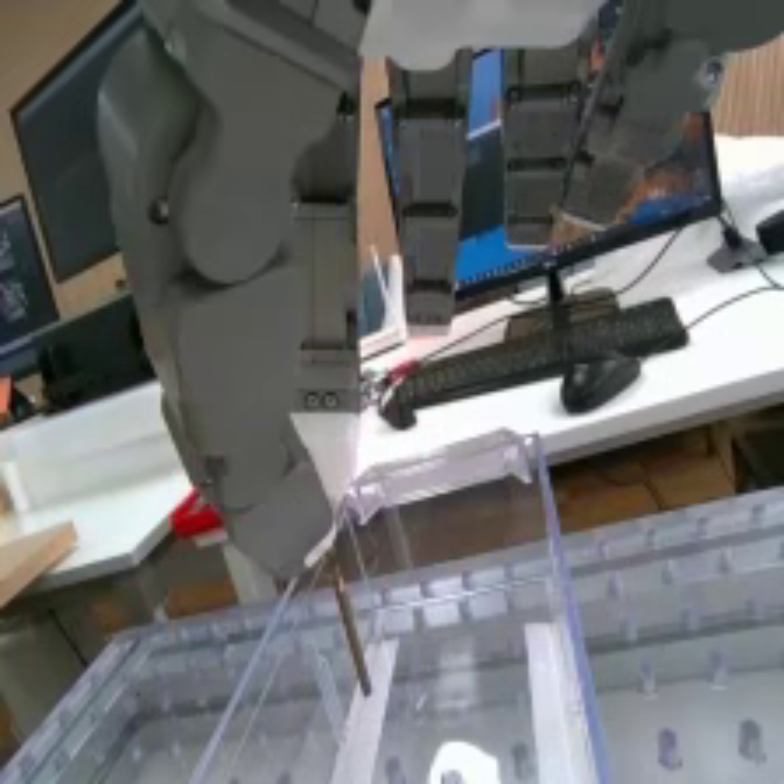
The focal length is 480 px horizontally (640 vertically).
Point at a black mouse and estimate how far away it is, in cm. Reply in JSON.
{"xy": [586, 386], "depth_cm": 55.3}
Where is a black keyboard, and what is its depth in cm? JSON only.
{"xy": [652, 327], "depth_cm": 66.7}
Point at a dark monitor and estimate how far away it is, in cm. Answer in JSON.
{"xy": [54, 127], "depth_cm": 110.9}
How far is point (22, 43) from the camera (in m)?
2.712
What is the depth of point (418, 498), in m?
0.259
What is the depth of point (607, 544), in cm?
25.6
